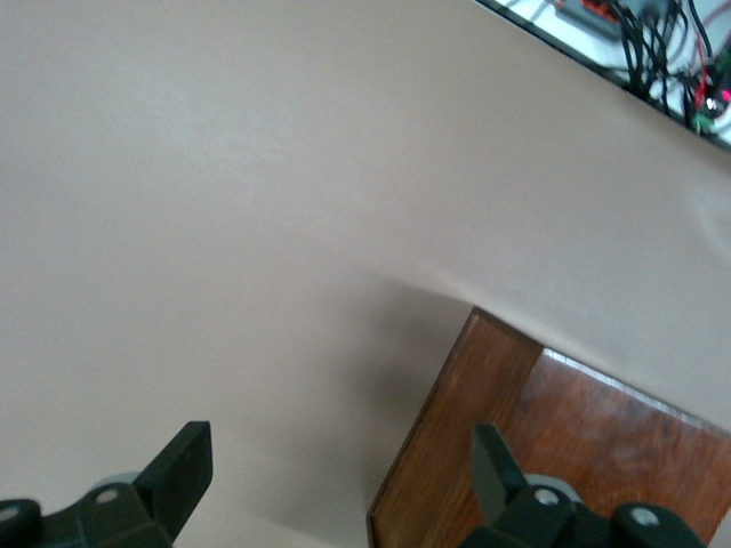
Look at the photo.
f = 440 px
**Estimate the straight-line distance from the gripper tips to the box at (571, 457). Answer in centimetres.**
34.8

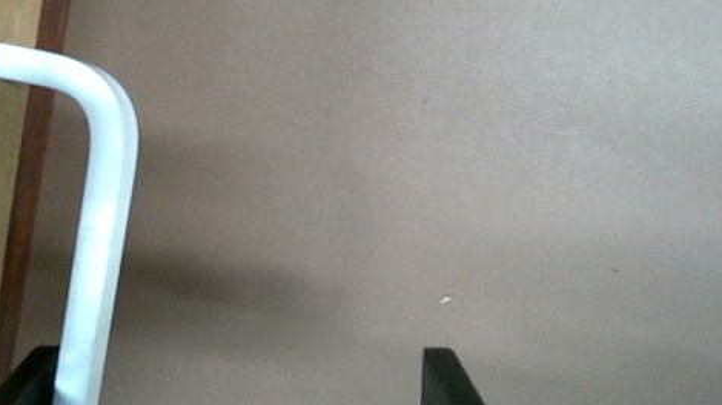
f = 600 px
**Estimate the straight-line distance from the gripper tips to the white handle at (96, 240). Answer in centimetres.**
6.5

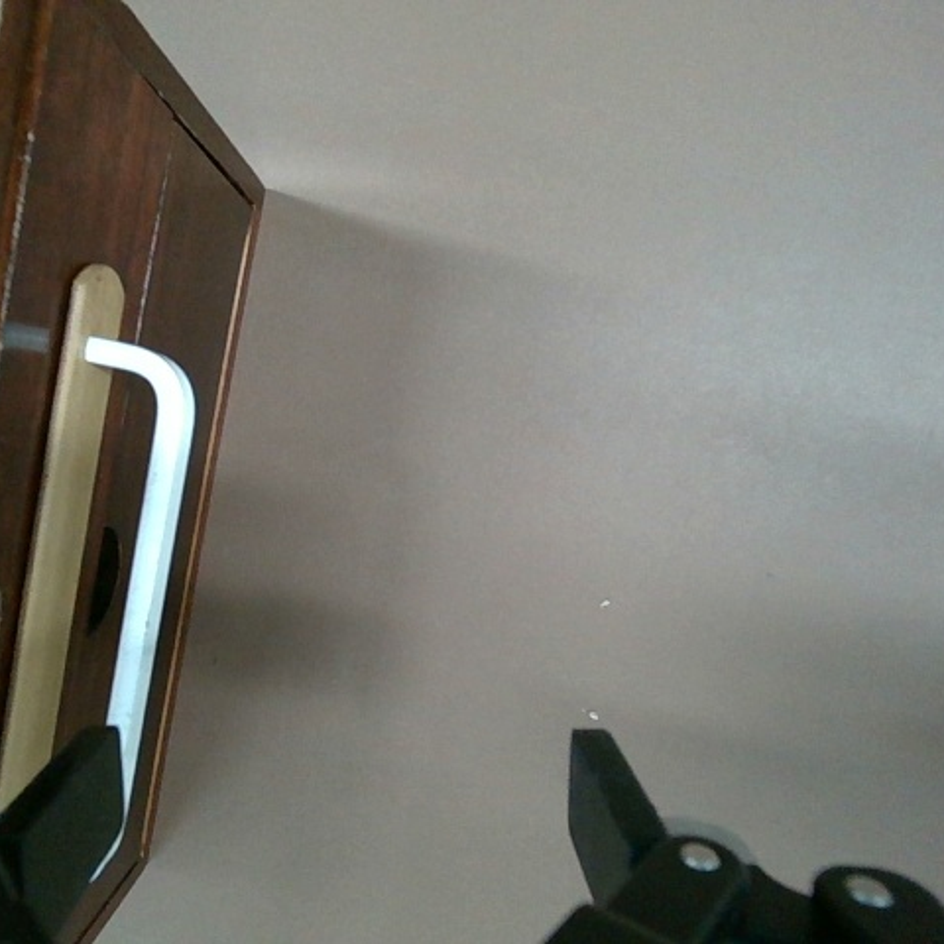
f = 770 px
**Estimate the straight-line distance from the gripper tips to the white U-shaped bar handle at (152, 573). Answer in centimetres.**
9.0

